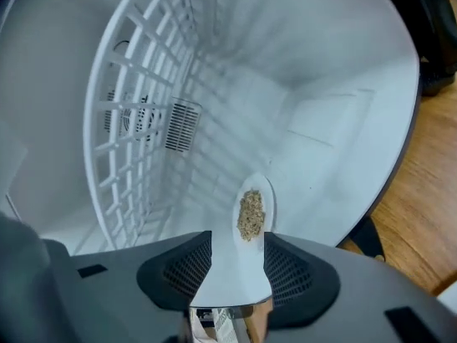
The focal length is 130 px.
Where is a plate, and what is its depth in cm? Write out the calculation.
Position in the image: (256, 181)
Edge pixels: (253, 174), (253, 248)
Size in the image = 248 - 174 = 74 px
Real size ~ 14.3 cm
Distance from the camera = focal length * real size / size in the image = 130 * 14.3 / 74 = 25.1 cm
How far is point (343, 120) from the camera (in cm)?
10.6
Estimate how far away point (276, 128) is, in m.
0.223
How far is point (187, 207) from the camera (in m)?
0.290
